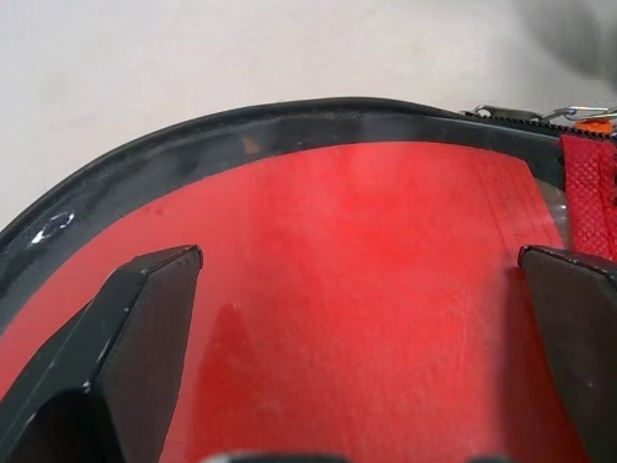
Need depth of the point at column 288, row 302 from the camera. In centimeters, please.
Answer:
about 10.7 cm
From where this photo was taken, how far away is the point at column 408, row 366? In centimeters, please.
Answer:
about 9.7 cm
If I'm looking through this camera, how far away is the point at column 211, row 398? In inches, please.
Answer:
about 3.9 in
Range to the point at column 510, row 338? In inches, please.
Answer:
about 3.8 in
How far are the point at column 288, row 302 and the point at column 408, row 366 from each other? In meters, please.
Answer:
about 0.028 m
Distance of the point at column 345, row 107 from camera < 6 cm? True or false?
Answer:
false
